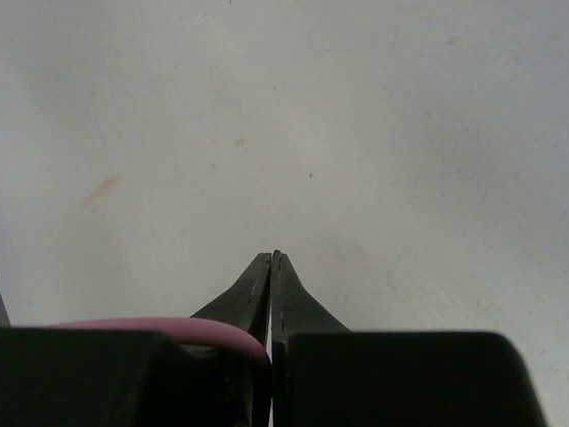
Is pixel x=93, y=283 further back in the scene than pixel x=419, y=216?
Yes

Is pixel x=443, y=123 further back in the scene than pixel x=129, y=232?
No

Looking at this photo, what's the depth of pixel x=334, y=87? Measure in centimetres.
26.6 centimeters, roughly.

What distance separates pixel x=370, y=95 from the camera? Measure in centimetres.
25.7 centimeters.

